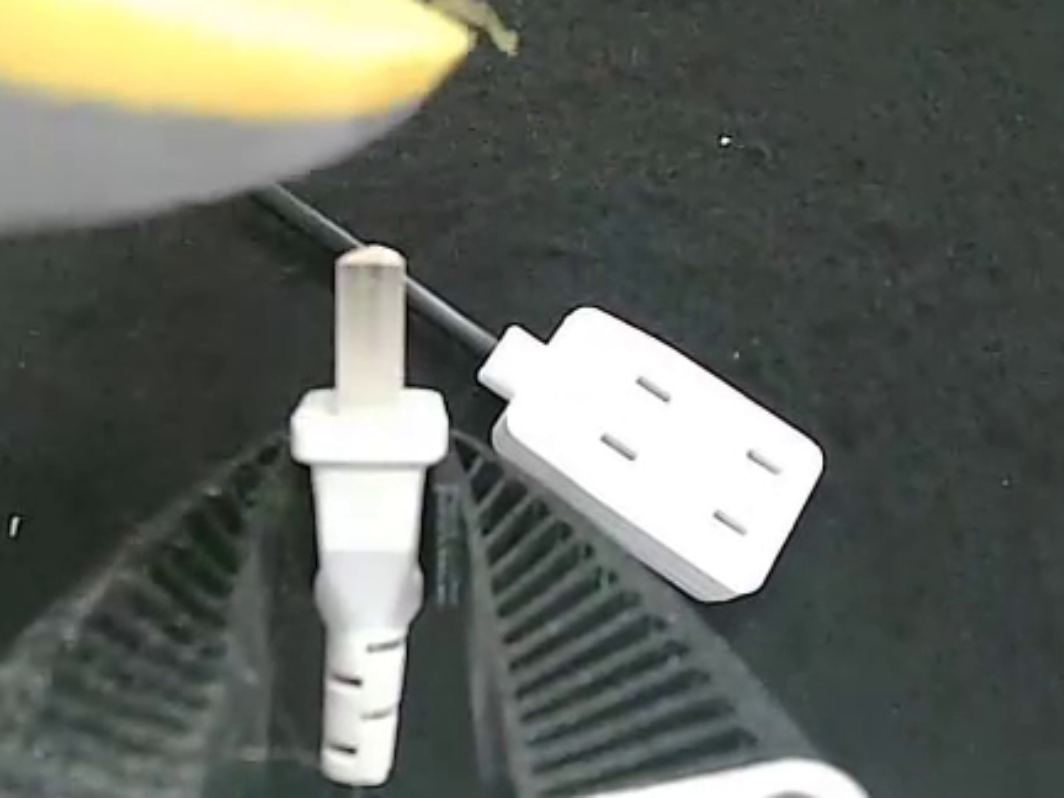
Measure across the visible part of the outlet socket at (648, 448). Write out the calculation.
Actual size ≈ 5.7 cm
Endpoints: (494, 345), (787, 540)
Size in the image = √((787 - 494)² + (540 - 345)²) = 352 px
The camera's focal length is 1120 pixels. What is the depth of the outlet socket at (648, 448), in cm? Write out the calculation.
Depth = focal length × actual size / size in the image = 1120 × 5.7 / 352 = 18.1 cm
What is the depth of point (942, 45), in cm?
24.5
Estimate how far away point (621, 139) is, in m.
0.22
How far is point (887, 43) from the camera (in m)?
0.24
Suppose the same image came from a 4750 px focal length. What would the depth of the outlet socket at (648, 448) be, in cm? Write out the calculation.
Depth = focal length × actual size / size in the image = 4750 × 5.7 / 352 = 76.9 cm
